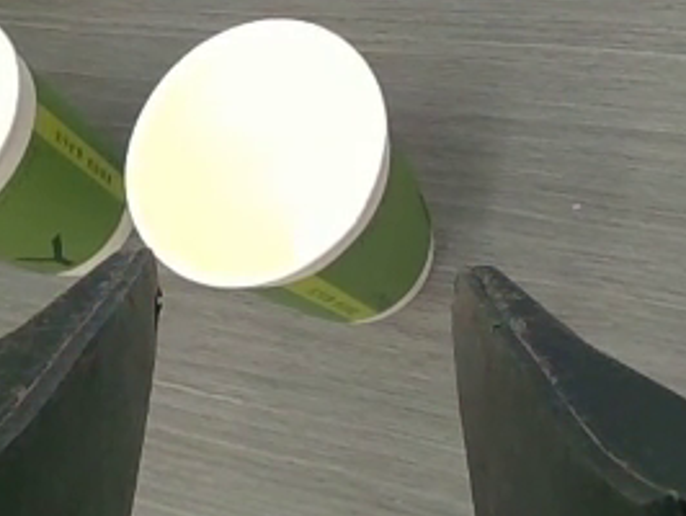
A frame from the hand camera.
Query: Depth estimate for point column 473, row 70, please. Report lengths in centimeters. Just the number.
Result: 41.4
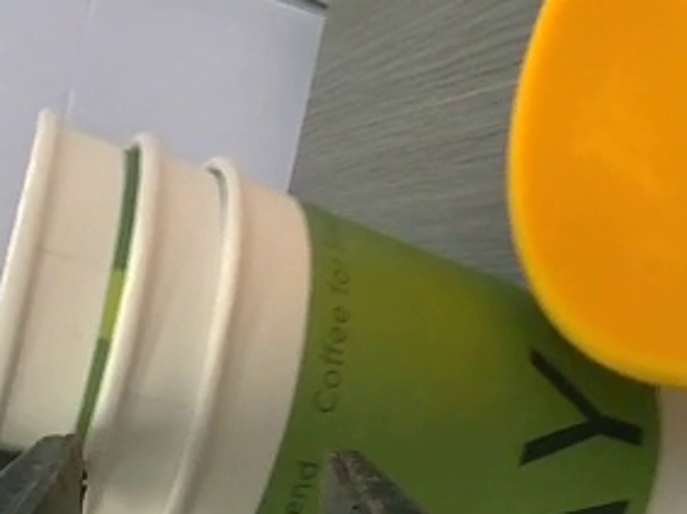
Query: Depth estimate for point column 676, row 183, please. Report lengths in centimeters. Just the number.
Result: 19.0
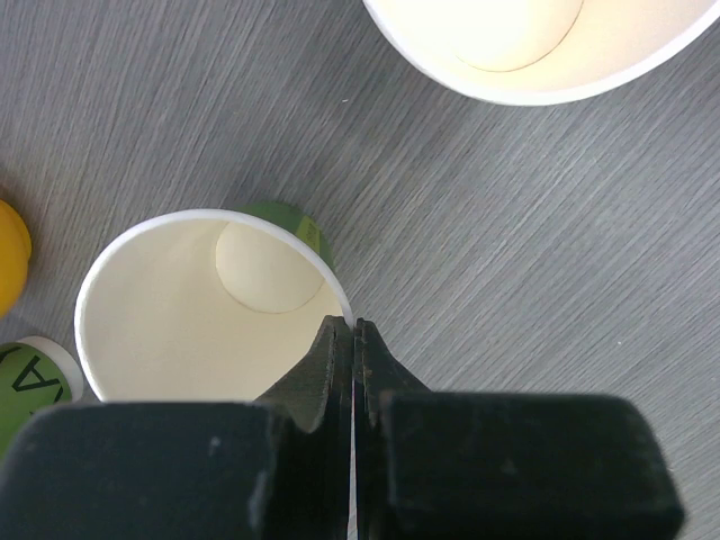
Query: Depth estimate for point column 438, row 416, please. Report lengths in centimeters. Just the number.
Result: 3.4
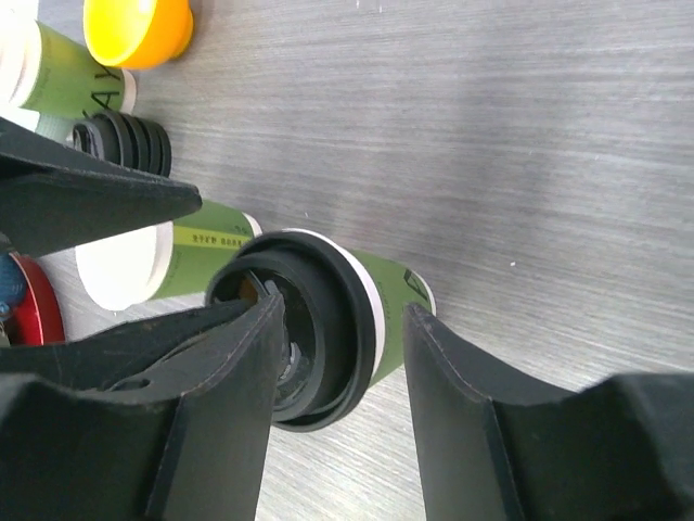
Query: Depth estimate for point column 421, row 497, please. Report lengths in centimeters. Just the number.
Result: 27.1
